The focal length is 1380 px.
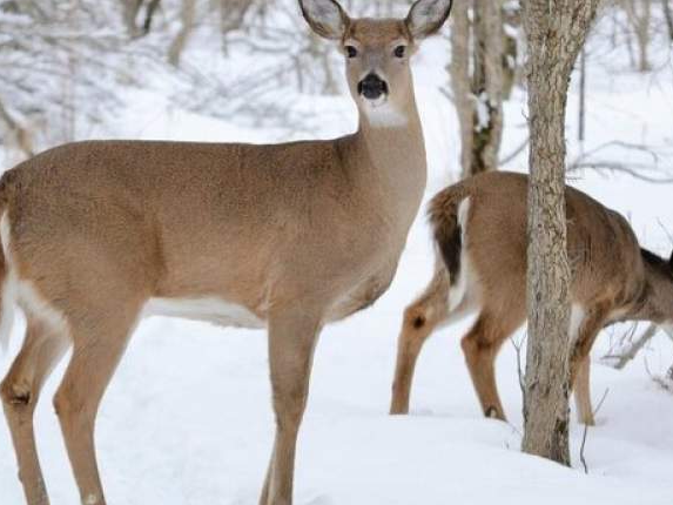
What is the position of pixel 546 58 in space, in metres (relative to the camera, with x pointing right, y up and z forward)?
(0.82, 0.76, 5.40)

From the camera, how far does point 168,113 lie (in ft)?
48.8

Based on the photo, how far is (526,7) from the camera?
17.8ft

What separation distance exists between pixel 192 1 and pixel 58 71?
527 centimetres

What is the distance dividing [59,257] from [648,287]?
15.2 ft

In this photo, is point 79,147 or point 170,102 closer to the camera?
point 79,147

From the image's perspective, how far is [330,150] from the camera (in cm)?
585

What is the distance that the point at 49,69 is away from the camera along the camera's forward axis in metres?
14.0

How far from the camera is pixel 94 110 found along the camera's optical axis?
14.7 meters

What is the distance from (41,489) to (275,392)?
0.95 meters

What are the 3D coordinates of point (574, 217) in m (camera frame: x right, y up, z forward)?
(1.33, 0.19, 7.69)

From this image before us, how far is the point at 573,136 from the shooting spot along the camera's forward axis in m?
16.8

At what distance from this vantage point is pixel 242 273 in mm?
5438

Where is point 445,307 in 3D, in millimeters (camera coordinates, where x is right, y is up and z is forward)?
(594, -297, 7490)

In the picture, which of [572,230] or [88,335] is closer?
[88,335]

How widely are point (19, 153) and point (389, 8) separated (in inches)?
250

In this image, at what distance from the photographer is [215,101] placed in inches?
635

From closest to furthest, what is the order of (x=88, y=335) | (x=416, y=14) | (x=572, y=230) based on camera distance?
(x=88, y=335), (x=416, y=14), (x=572, y=230)

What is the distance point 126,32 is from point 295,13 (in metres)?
7.99

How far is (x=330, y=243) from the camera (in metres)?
5.48

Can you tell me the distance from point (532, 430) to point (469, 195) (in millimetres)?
1986

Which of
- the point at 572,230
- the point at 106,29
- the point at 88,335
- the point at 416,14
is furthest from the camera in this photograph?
the point at 106,29

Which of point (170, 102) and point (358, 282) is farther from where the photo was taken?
point (170, 102)
